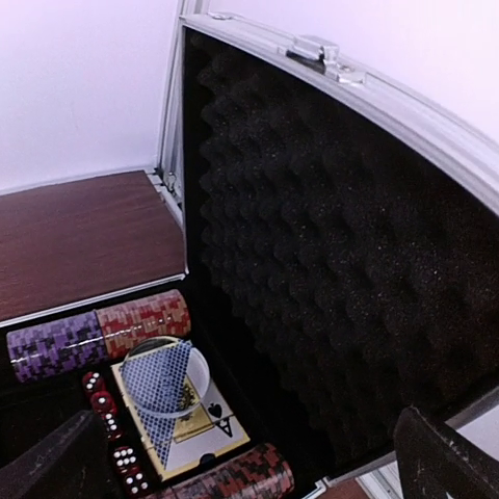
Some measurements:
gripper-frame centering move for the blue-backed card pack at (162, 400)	6 cm to the left, then 9 cm down
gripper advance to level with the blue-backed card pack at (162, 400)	10 cm
